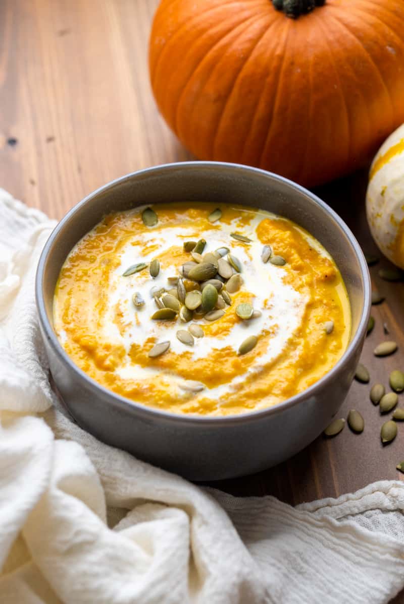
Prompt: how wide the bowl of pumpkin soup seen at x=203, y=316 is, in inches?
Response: 6.0 in

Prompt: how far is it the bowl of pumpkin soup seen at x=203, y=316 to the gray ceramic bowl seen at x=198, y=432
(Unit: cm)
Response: 7.6 cm

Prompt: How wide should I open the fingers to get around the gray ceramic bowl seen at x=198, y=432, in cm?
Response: 14.9 cm

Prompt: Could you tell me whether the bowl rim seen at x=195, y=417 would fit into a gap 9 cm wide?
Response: no

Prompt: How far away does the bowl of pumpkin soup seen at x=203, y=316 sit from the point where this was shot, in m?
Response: 0.533 m

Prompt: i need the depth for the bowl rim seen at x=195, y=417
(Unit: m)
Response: 0.471 m

